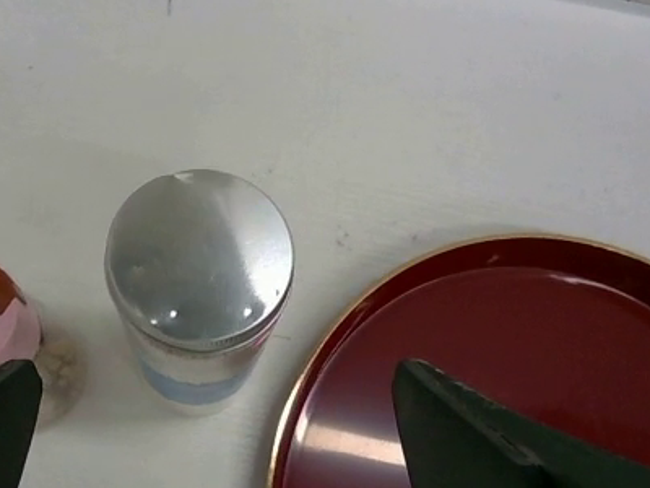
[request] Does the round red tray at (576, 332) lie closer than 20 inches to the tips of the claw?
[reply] yes
